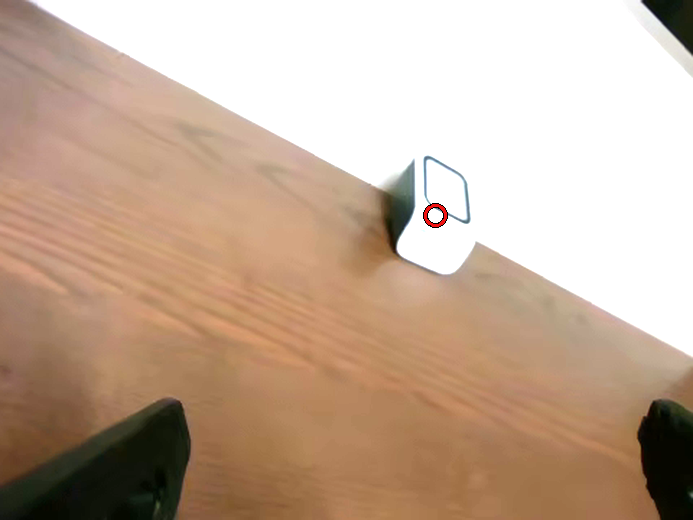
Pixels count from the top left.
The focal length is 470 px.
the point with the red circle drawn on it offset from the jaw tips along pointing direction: 41.7 cm.
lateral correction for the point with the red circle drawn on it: Right.
